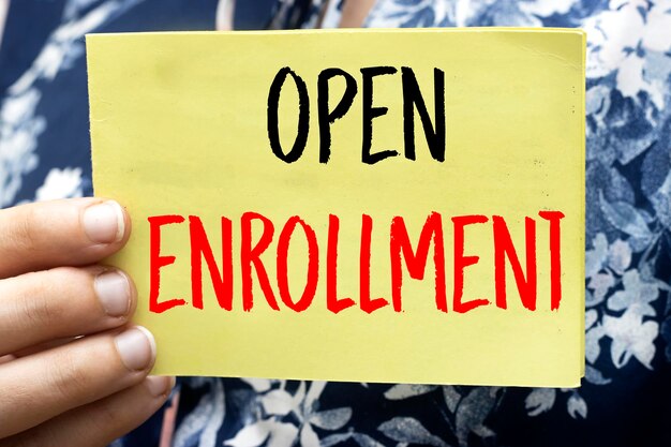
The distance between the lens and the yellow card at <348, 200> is 10.5 in.
